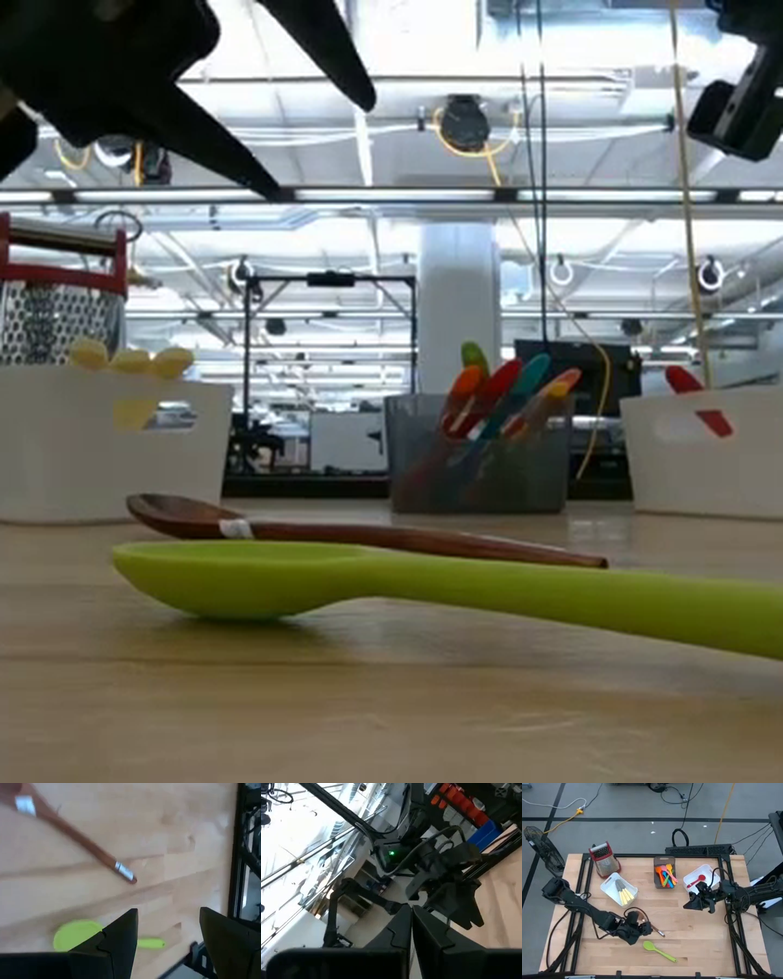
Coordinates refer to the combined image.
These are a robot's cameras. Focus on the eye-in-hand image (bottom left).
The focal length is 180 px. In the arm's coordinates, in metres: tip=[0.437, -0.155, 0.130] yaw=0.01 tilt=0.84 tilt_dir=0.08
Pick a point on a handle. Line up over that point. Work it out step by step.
Handle: at (79, 837)
Spot straight below the gripper: (74, 878)
Error right in the picture ≈ 0.009 m
Error up in the picture ≈ 0.042 m
Picture right, in the arm's axes = (cos(yaw), sin(yaw)) = (cos(0.01), sin(0.01)) = (1.000, 0.010)
Picture up, in the arm's axes = (-sin(yaw), cos(yaw)) = (-0.010, 1.000)
Move = error right * picture right + error up * picture up = 0.009 * (1.000, 0.010) + 0.042 * (-0.010, 1.000) = (0.009, 0.042) m
Target = tip + move = (0.437, -0.155) + (0.009, 0.042) = (0.446, -0.113) m
Length of the move = sqrt(0.009^2 + 0.042^2) = 0.043 m
Lined up before moving (within 0.02 m)? 0.043 >= 0.02, so no
